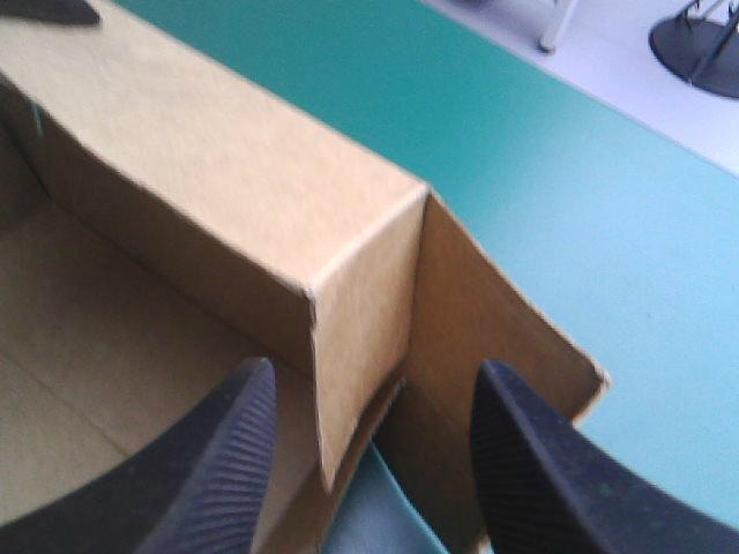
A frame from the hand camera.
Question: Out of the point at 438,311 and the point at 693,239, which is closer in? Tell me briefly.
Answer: The nearer one is the point at 438,311.

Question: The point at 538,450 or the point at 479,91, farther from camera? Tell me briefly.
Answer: The point at 479,91, it's more distant.

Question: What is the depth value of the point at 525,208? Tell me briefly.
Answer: The depth is 0.497 m.

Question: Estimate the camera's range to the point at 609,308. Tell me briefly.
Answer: The point at 609,308 sits about 0.442 m away.

